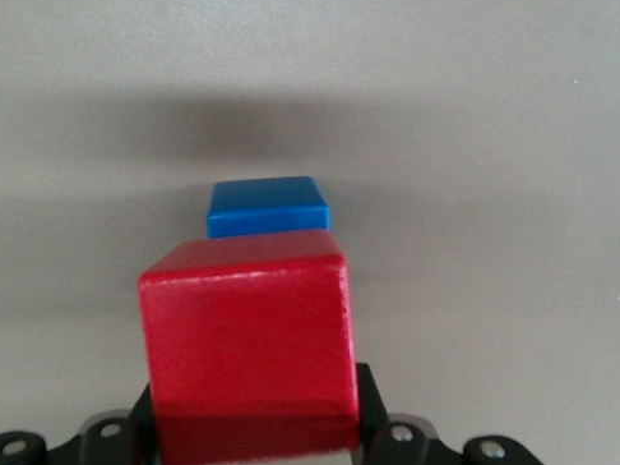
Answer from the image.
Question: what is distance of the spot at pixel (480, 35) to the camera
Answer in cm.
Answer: 23.0 centimeters

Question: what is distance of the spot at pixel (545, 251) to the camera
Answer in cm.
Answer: 27.4 centimeters

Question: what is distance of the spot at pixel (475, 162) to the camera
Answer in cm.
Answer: 25.1 centimeters

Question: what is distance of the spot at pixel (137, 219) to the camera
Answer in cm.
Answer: 23.9 centimeters

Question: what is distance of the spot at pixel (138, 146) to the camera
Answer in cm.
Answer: 22.7 centimeters

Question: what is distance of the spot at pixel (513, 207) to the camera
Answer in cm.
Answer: 26.3 centimeters

